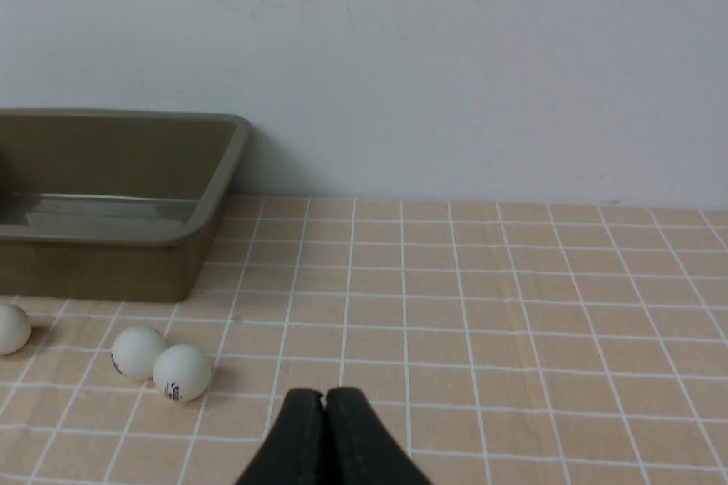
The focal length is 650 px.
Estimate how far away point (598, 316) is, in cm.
51.3
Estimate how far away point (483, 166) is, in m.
0.637
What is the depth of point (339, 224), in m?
0.638
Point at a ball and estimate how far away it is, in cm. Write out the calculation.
Position in the image: (182, 369)
Endpoints: (162, 353), (202, 393)
Apparent size = sqrt((202 - 162)^2 + (393 - 353)^2) = 57 px
Actual size: about 3.9 cm
Depth = focal length * actual size / apparent size = 650 * 3.9 / 57 = 44.5 cm
